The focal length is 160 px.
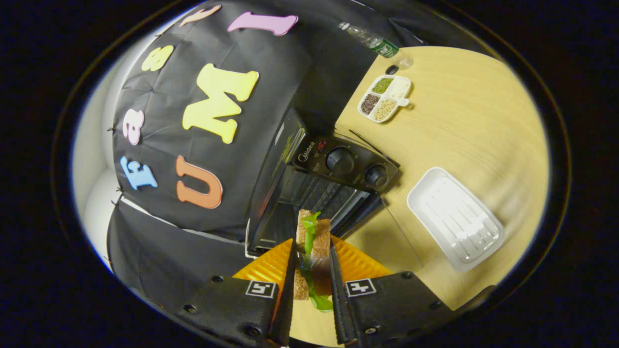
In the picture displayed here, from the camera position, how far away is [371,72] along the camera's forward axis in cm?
39.5

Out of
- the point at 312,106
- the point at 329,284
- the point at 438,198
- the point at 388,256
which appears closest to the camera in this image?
the point at 329,284

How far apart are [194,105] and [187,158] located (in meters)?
0.28

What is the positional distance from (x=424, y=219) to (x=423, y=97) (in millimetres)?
261

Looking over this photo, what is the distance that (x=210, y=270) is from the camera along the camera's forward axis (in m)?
0.68

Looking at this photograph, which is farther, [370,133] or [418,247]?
[370,133]

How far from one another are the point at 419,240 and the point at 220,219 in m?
0.91

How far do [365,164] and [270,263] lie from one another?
0.19 m

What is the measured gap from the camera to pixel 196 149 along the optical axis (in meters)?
0.59

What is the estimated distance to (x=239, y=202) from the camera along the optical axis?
0.75m

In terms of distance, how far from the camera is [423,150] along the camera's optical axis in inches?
8.72

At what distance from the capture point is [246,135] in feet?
1.96

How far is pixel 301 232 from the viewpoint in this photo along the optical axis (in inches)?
5.29

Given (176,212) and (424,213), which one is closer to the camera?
(424,213)

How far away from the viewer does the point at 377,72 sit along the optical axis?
368mm

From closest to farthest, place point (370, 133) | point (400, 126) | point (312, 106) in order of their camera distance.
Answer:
point (400, 126) → point (370, 133) → point (312, 106)

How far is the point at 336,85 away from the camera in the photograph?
526 millimetres

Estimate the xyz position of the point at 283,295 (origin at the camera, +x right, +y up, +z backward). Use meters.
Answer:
(-0.014, -0.073, -0.060)

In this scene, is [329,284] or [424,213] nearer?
[329,284]

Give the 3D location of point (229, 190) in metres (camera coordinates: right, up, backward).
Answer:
(-0.390, -0.089, -0.710)

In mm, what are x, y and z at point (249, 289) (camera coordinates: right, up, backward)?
(-30, -67, -57)

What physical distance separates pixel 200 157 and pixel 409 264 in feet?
2.70

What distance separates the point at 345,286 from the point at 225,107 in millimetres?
693
